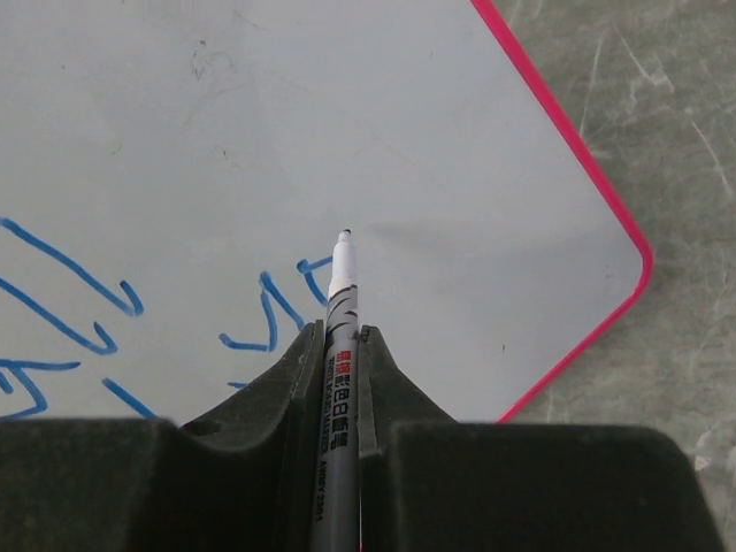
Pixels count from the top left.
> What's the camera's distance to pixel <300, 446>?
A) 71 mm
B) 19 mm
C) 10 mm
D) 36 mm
A
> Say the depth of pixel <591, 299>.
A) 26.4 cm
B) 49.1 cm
A
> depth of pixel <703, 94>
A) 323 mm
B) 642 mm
A
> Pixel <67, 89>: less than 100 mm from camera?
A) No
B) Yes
A
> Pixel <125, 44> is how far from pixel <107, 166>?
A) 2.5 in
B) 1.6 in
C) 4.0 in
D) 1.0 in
B
